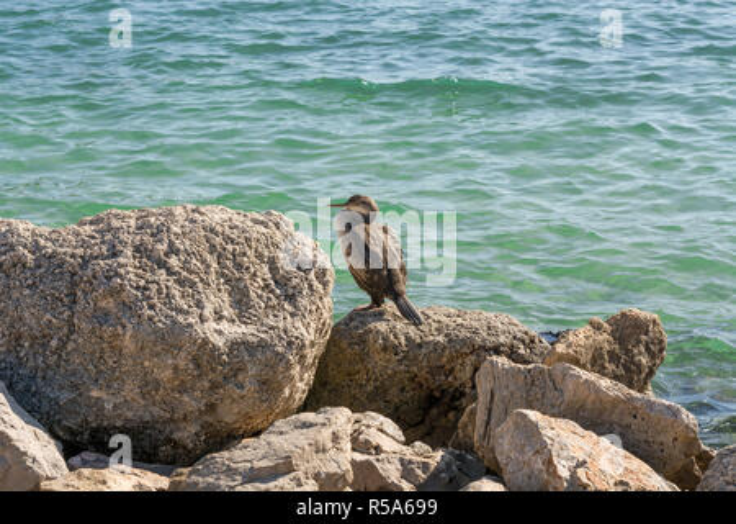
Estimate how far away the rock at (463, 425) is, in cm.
477.0
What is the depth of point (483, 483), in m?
3.740
